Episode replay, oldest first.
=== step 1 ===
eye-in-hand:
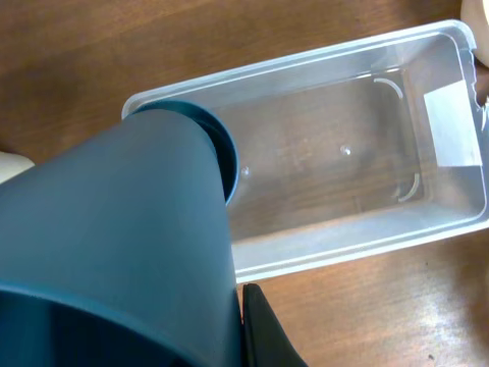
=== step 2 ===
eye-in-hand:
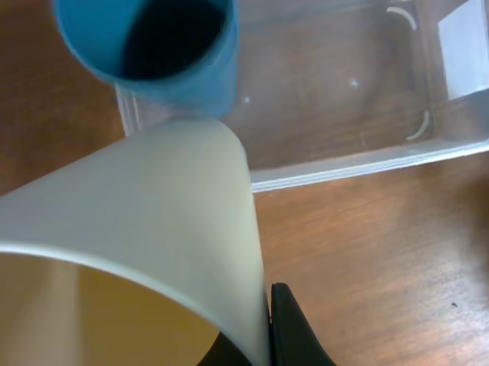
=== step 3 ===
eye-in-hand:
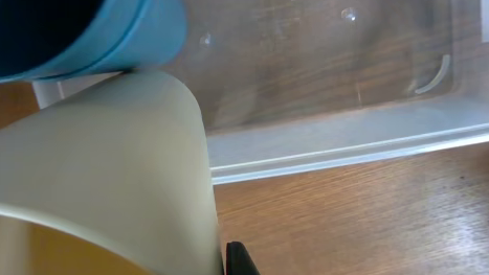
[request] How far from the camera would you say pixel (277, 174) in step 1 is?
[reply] Along the camera's viewing axis, pixel (277, 174) in step 1 is 39.3 centimetres out.
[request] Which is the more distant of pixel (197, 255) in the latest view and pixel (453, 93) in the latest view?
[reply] Comparing pixel (453, 93) in the latest view and pixel (197, 255) in the latest view, the more distant object is pixel (453, 93) in the latest view.
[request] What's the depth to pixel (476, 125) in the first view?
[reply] From where the picture was taken, pixel (476, 125) in the first view is about 29.6 centimetres away.
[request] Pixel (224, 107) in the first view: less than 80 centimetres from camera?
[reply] yep
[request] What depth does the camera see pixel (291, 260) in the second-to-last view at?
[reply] The depth at pixel (291, 260) in the second-to-last view is 37.5 centimetres.
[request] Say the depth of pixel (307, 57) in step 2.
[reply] Along the camera's viewing axis, pixel (307, 57) in step 2 is 36.1 centimetres out.
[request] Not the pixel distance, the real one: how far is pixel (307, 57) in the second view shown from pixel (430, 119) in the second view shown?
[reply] Taking depth into account, pixel (307, 57) in the second view shown and pixel (430, 119) in the second view shown are 15.4 centimetres apart.
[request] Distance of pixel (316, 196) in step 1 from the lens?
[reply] The distance from the camera to pixel (316, 196) in step 1 is 39.3 centimetres.
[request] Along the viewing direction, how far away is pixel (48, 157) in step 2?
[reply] The depth of pixel (48, 157) in step 2 is 39.0 centimetres.
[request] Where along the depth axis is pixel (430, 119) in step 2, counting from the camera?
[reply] The camera is separated from pixel (430, 119) in step 2 by 35.3 centimetres.
